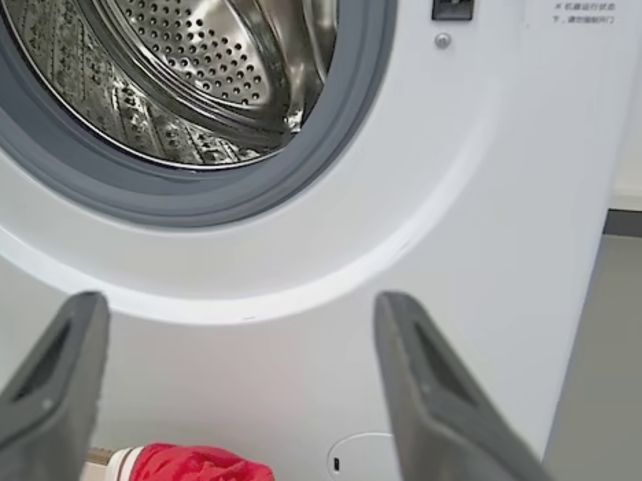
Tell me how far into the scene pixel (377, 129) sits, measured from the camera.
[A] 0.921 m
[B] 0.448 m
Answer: B
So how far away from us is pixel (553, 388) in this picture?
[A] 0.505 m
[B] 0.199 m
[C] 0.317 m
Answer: A
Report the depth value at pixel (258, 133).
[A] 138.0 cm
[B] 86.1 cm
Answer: B
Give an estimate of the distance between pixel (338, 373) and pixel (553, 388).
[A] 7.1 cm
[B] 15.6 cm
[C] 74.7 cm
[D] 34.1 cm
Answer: B
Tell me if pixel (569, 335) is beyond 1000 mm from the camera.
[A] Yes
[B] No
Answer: B
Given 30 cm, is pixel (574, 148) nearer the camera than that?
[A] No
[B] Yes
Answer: A
